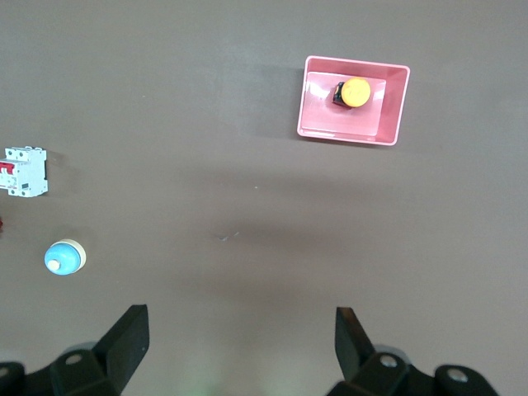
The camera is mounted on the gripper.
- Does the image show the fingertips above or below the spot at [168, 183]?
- below
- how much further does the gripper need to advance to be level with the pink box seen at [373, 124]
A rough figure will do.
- roughly 371 mm
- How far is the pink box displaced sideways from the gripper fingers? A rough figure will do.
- 189 mm to the right
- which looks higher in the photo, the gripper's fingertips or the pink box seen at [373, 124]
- the pink box seen at [373, 124]
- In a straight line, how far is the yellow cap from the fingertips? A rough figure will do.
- roughly 361 mm
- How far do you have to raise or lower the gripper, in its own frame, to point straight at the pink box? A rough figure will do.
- 140 mm up
